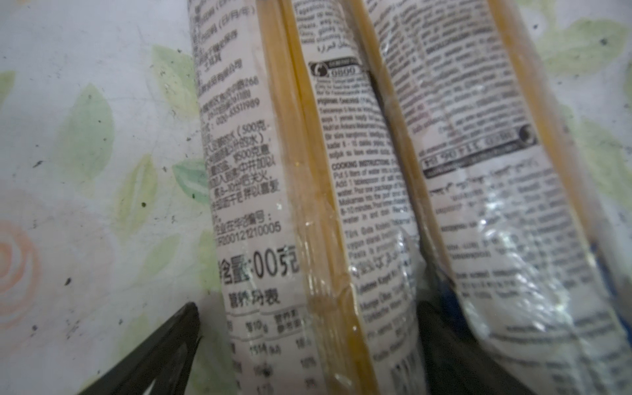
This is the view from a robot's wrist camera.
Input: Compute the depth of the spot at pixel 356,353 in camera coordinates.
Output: approximately 6.2 centimetres
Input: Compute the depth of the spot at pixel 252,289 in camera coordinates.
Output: approximately 6.8 centimetres
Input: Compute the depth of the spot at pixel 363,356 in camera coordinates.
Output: approximately 6.2 centimetres
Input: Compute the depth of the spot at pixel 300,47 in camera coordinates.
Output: approximately 7.8 centimetres
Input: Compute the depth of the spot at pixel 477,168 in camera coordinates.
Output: approximately 6.7 centimetres
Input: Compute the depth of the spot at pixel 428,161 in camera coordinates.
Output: approximately 7.4 centimetres
